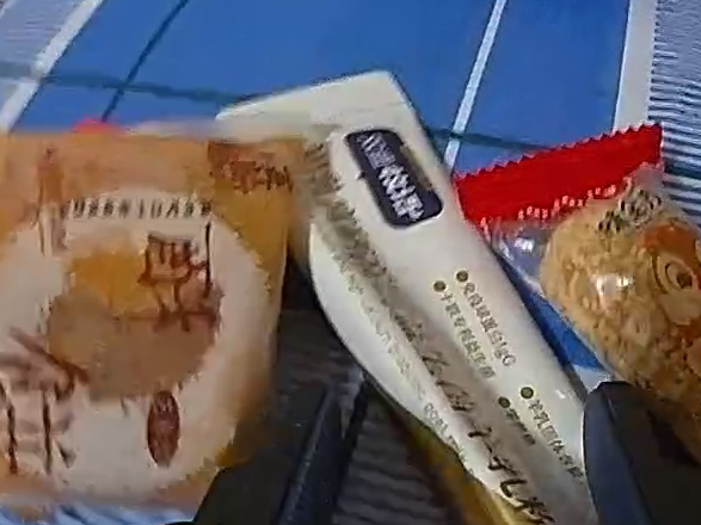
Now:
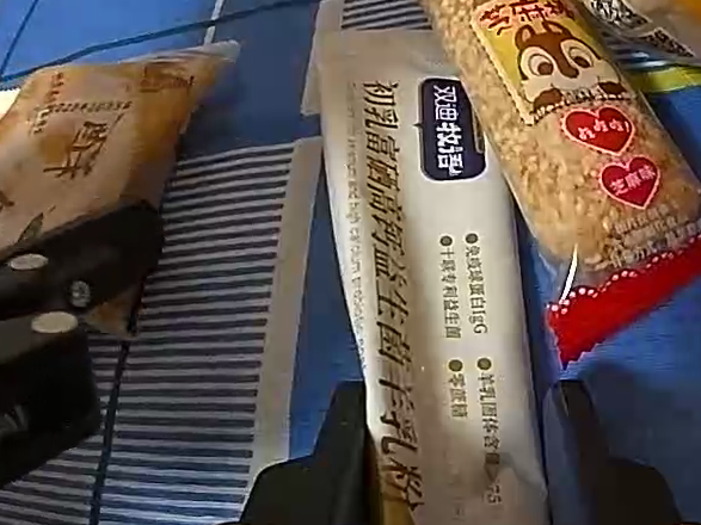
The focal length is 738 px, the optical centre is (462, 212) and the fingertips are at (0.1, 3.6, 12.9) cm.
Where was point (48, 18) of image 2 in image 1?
[203, 22]
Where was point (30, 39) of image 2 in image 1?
[176, 44]
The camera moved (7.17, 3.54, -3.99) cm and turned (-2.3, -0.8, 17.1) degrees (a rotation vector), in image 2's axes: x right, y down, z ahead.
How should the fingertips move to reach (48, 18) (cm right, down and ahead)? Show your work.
In image 1: (203, 22)
Lens distortion: too large to triangulate
Depth ≈ 24.9 cm
Right of the camera ≈ -16.2 cm
Down from the camera ≈ -7.6 cm
From the fingertips = (right, down, depth) − fingertips = (-16.2, -7.6, 24.9) − (0.1, 3.6, 12.9) = (-16.3, -11.2, 12.0) cm
Between the fingers? no
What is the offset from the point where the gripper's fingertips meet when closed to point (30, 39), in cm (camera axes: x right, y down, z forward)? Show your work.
In image 1: (176, 44)
Lens distortion: too large to triangulate
Depth ≈ 24.5 cm
Right of the camera ≈ -16.7 cm
Down from the camera ≈ -6.7 cm
From the fingertips = (right, down, depth) − fingertips = (-16.7, -6.7, 24.5) − (0.1, 3.6, 12.9) = (-16.8, -10.3, 11.6) cm
Between the fingers? no
